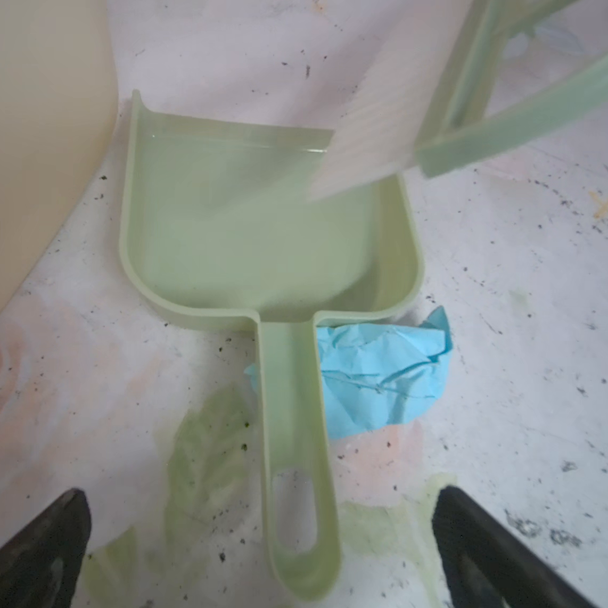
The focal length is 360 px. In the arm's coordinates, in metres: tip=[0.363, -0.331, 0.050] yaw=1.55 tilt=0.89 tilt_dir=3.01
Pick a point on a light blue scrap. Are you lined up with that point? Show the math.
Light blue scrap: pixel (380, 376)
Going straight down, the gripper lands at: (248, 505)
Gap right in the picture ≈ 0.047 m
Gap up in the picture ≈ 0.040 m
Picture right, in the arm's axes = (cos(yaw), sin(yaw)) = (cos(1.55), sin(1.55)) = (0.021, 1.000)
Picture up, in the arm's axes = (-sin(yaw), cos(yaw)) = (-1.000, 0.021)
Move = gap right * picture right + gap up * picture up = 0.047 * (0.021, 1.000) + 0.040 * (-1.000, 0.021) = (-0.039, 0.048) m
New position = tip + move = (0.363, -0.331) + (-0.039, 0.048) = (0.324, -0.283) m
Distance to move = sqrt((-0.039)^2 + 0.048^2) = 0.062 m
Lined up (within 0.02 m)? 0.062 >= 0.02, so no
